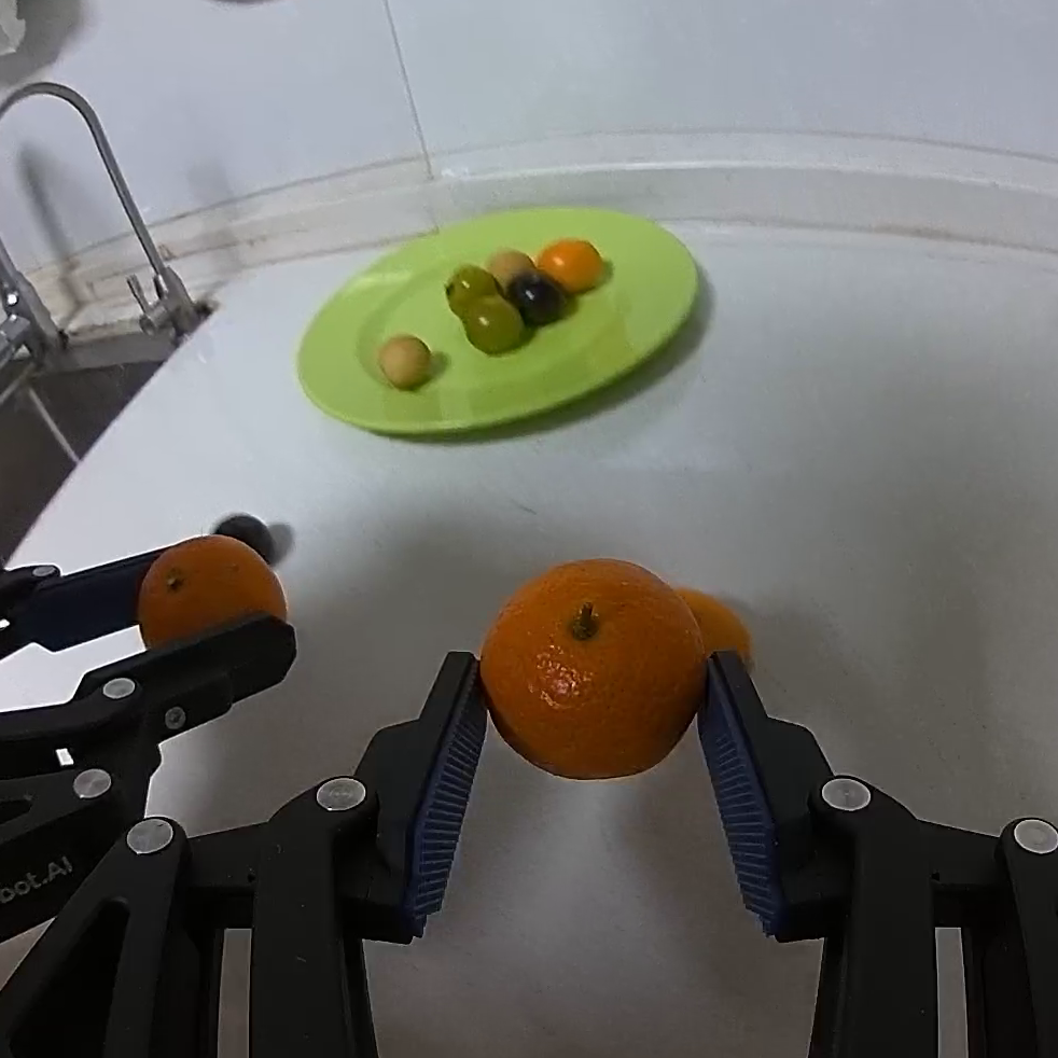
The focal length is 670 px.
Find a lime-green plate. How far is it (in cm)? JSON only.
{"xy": [644, 295], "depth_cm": 33.0}
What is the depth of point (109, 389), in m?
0.500
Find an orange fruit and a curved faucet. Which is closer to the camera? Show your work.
Orange fruit: at (590, 660), depth ≈ 9.8 cm
Curved faucet: at (171, 310), depth ≈ 44.8 cm
Comparison: 9.8 < 44.8
Closer to the camera: orange fruit
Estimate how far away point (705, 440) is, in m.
0.269
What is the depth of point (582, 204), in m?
0.420
